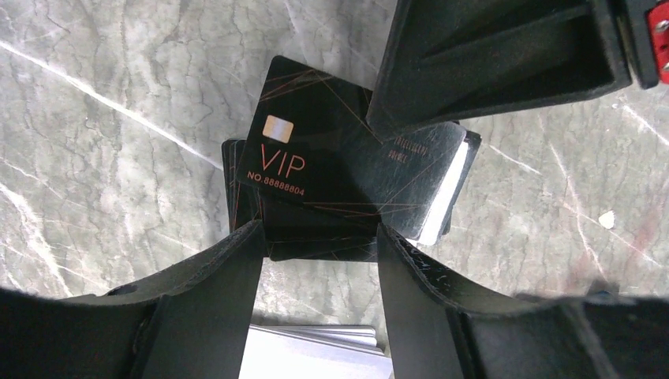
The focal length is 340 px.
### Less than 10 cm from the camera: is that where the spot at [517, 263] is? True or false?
false

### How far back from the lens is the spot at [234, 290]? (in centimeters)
I'd say 11 cm.

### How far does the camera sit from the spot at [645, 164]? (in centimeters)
Looks like 17 cm.

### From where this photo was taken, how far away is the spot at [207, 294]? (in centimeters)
Looks like 8 cm.

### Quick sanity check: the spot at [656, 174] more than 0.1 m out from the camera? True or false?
true

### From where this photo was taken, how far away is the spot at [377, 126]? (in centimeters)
13 cm from the camera.

